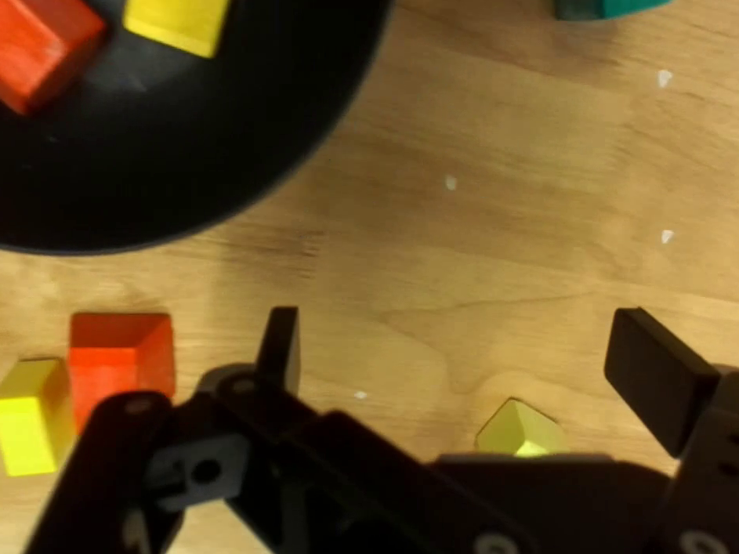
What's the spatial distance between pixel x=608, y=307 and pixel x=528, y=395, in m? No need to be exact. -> I'd say 0.06 m.
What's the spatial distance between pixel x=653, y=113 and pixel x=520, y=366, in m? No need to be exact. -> I'd say 0.12 m.
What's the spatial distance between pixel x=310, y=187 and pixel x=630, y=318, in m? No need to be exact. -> I'd say 0.13 m.
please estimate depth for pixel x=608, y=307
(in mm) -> I'd say 271 mm.
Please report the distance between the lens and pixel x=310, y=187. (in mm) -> Maybe 227 mm.
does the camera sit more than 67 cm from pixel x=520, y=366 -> Nope.
